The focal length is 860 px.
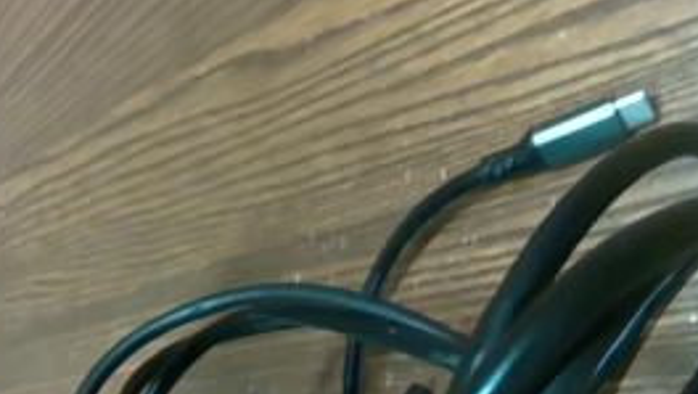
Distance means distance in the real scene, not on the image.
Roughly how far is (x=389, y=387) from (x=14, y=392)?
0.23 meters

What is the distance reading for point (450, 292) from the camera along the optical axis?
0.761 feet

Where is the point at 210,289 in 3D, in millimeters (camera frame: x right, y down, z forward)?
(-48, 33, 306)

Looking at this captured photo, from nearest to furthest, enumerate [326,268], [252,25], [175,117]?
[326,268] < [252,25] < [175,117]

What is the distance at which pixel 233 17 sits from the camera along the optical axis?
12.03 inches

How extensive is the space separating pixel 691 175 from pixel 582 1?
5.3 centimetres

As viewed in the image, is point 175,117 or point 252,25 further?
point 175,117

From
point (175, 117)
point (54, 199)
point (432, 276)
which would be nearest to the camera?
point (432, 276)

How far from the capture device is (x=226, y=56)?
1.009ft

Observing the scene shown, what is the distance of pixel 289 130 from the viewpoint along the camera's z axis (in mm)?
282

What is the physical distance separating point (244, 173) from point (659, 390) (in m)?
0.16

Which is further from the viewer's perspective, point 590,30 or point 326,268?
point 326,268

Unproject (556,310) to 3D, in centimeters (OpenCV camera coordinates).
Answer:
(2.0, 1.1, 7.9)

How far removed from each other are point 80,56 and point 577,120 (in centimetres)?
24.0

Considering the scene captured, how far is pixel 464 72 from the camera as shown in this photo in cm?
23.5

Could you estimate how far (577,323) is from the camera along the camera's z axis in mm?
79

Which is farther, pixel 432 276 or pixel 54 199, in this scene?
pixel 54 199

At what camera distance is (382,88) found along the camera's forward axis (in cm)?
25.5

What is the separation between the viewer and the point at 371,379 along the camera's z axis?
24.9cm

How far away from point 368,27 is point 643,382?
0.13m

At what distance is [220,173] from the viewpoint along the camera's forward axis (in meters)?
0.31

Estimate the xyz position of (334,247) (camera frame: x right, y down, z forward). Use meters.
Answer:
(-0.004, 0.016, 0.265)

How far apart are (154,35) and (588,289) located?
0.928 ft
